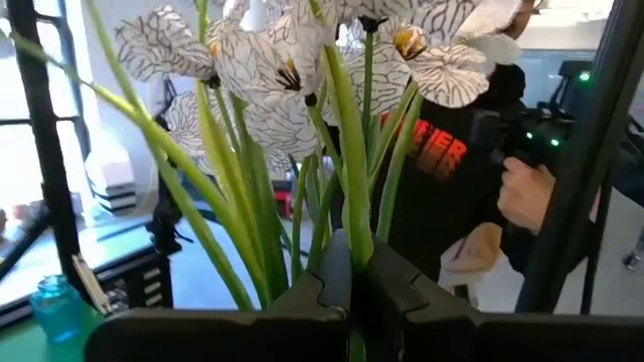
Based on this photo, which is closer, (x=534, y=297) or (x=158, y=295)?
(x=534, y=297)

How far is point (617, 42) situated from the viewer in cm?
19.5

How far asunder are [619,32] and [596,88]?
0.033 metres

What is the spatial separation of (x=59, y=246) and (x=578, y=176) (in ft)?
3.050

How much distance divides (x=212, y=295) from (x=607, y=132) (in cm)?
243.1

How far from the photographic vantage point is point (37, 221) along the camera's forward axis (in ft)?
2.251

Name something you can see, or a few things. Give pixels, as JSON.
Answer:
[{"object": "dark shirt", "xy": [444, 160]}]

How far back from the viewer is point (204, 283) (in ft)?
7.883

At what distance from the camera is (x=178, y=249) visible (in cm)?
101.8

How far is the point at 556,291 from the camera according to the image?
236 mm

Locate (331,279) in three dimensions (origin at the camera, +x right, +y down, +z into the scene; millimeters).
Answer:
(1, 20, 69)

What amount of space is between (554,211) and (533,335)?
0.782ft

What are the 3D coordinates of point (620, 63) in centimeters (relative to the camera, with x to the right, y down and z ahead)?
(17.9, -7.3, 19.5)

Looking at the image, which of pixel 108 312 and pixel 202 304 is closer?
pixel 108 312

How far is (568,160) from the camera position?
22.1 cm

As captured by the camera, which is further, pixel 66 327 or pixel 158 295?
pixel 158 295

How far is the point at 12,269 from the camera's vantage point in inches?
26.39

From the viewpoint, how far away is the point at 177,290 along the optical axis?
2.310 meters
